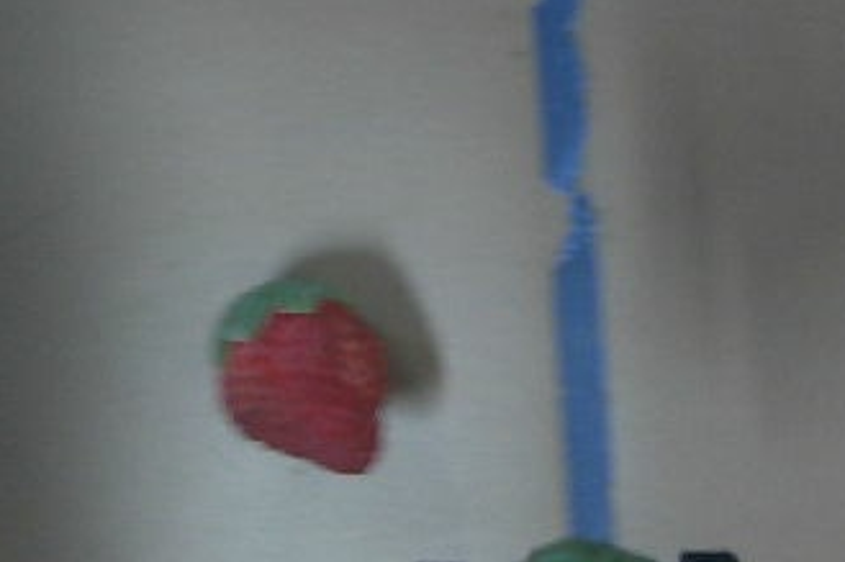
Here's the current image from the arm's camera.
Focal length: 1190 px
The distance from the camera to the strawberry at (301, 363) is 21.3 centimetres.
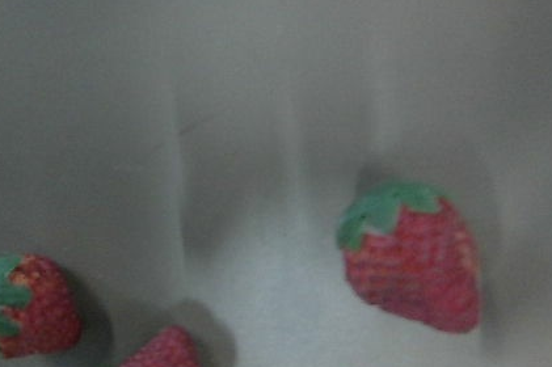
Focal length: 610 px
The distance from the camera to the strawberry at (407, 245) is 13.6 centimetres.
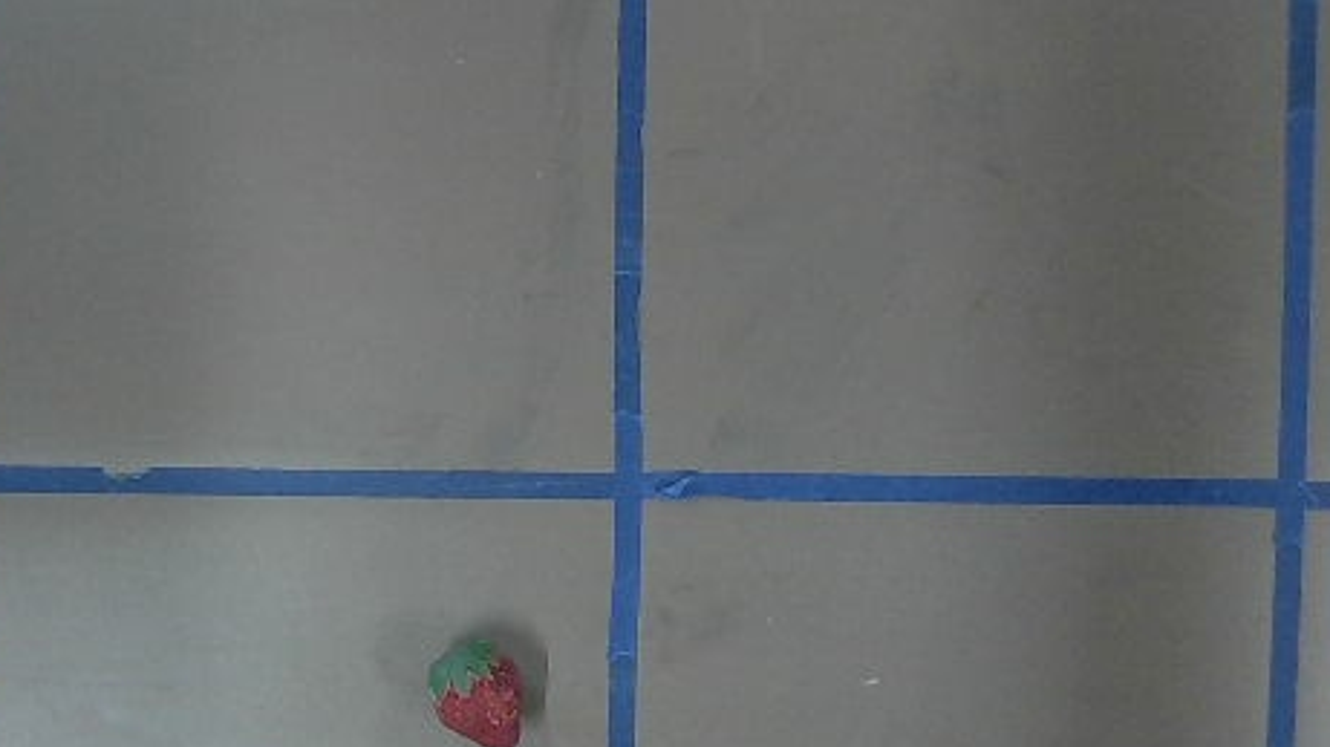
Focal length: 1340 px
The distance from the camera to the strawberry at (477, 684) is 45.4 centimetres.
